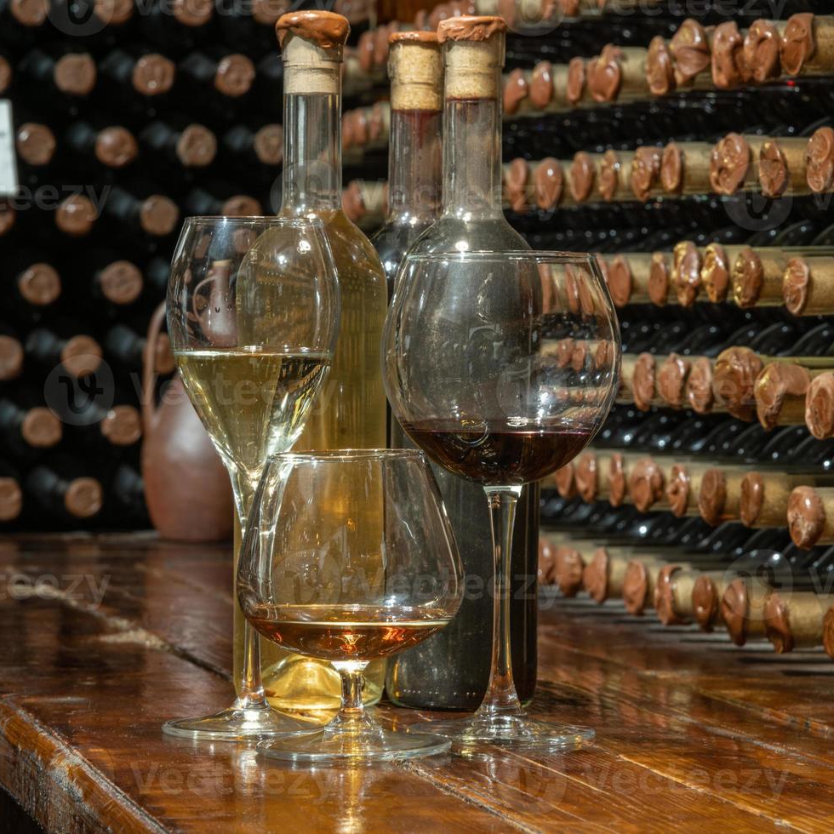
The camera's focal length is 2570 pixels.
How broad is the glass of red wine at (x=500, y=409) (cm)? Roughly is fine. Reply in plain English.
Somewhere near 9 centimetres.
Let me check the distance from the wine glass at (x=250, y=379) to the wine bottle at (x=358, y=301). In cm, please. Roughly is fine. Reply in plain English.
roughly 8 centimetres
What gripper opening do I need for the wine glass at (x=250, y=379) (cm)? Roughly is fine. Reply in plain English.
Close to 6 centimetres.
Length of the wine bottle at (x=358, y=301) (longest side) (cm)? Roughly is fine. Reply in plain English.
About 30 centimetres, I think.
